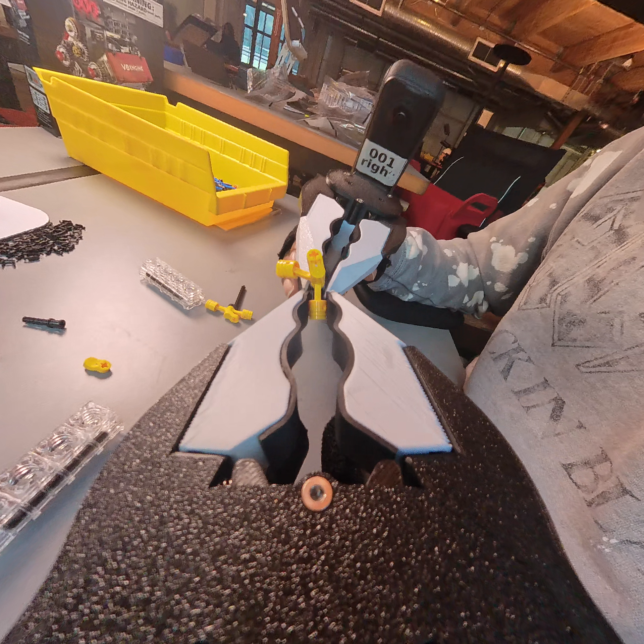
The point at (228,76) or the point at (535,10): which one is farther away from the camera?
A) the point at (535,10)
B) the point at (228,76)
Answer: A
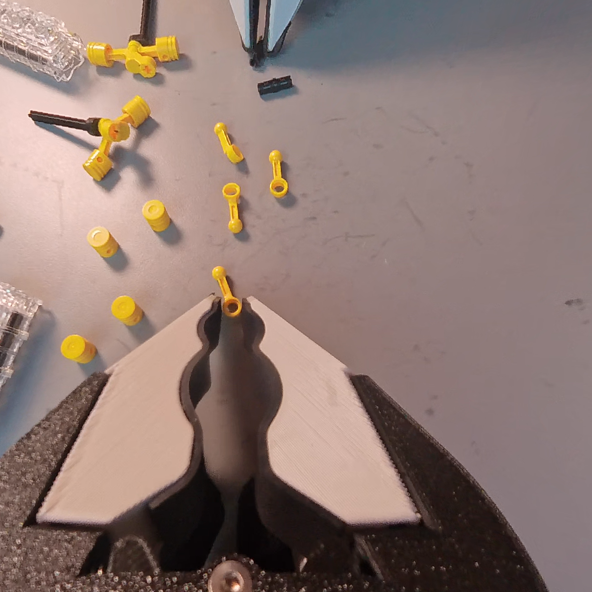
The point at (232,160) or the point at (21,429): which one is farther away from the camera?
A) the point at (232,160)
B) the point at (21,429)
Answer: A
